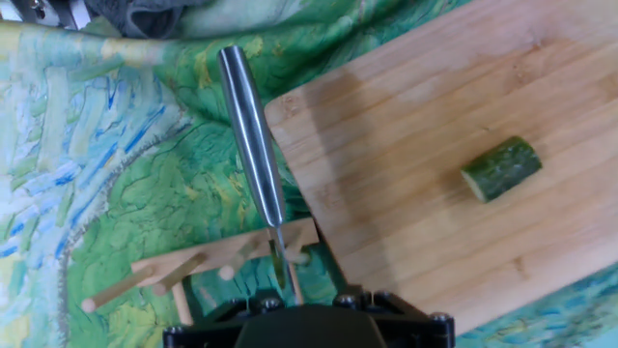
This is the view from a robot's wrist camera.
A grasp on the cucumber at 500,168 requires a jaw opening of about 3.3 cm.
The longest side of the cucumber at 500,168 is approximately 5.3 cm.
The estimated depth of the wooden cutting board at 500,72 from the camera is 34.6 cm.
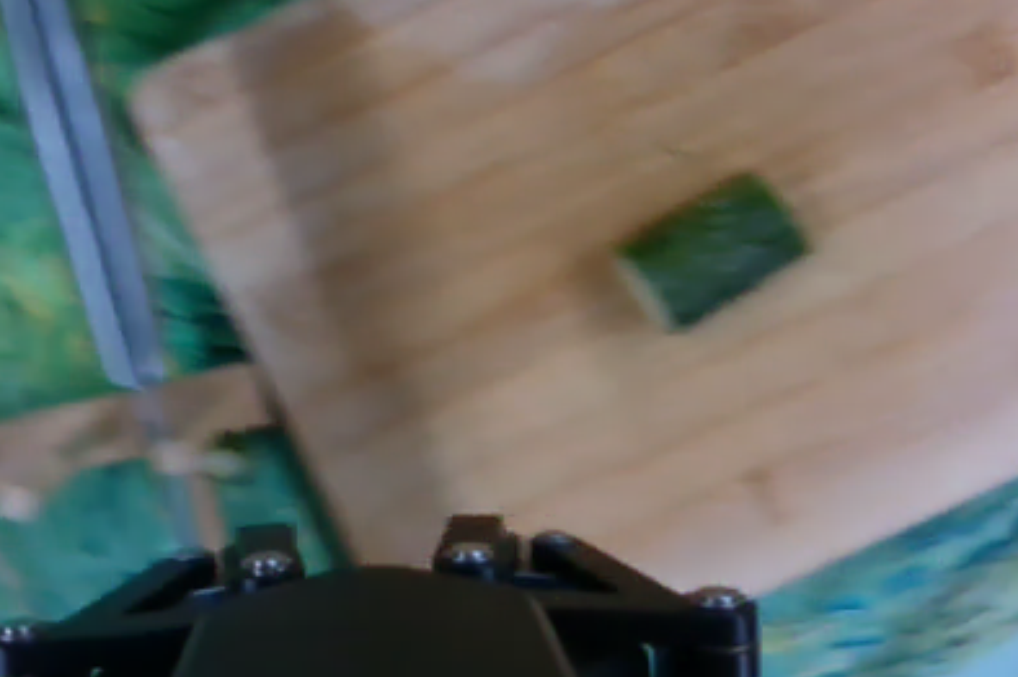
The estimated depth of the cucumber at 722,244 from the camera is 36.2 cm.
